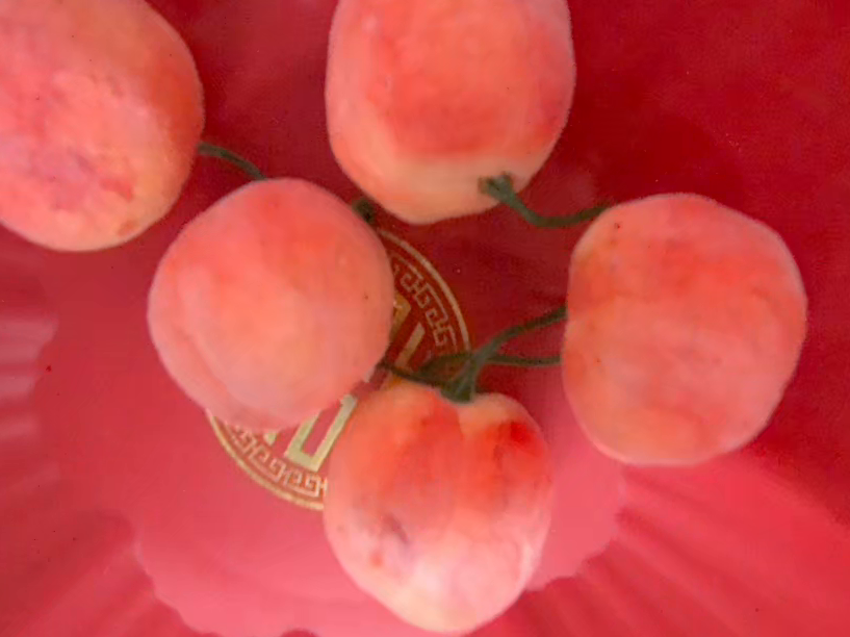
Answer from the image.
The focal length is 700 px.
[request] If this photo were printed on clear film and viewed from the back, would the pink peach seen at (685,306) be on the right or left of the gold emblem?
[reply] left
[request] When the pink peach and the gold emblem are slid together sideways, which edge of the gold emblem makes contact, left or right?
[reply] right
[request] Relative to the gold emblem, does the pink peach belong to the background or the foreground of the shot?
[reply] the foreground
